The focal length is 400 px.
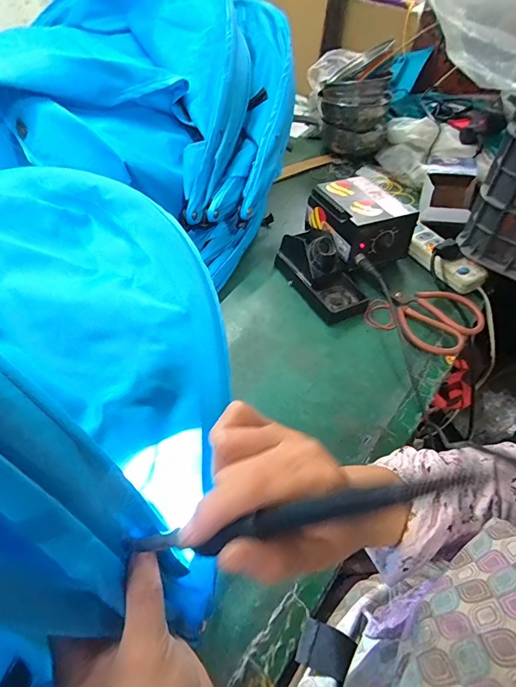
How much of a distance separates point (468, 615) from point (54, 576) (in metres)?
0.224

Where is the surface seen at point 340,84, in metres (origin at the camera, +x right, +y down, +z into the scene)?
(0.148, -0.465, 0.716)

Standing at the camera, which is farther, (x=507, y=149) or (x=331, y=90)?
(x=331, y=90)

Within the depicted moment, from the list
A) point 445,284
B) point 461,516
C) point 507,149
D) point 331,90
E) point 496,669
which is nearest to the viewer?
point 496,669

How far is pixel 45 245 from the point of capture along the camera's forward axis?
367mm

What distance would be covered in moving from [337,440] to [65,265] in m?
0.334

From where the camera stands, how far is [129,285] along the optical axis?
1.189 ft

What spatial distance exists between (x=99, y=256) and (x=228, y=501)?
0.287 meters

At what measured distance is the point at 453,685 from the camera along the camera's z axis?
196mm

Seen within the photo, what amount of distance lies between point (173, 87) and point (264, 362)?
0.395m

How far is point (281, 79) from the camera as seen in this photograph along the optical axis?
1.872 ft

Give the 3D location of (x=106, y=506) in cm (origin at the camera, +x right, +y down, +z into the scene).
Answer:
(-9.0, 9.7, 23.8)

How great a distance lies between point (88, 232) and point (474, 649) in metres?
0.438

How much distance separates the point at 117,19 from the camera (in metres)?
0.644

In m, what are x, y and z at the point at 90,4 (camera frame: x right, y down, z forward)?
(-0.264, -0.535, 0.629)

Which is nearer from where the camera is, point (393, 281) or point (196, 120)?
point (196, 120)

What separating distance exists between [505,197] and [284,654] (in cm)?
55.4

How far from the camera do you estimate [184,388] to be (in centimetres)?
33.2

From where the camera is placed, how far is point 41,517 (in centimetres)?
20.1

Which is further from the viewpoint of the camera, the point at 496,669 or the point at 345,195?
the point at 345,195

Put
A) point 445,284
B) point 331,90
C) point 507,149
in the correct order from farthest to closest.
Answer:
point 331,90 > point 445,284 > point 507,149

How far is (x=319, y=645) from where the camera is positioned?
31.8 centimetres

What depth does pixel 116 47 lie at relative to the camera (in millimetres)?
627
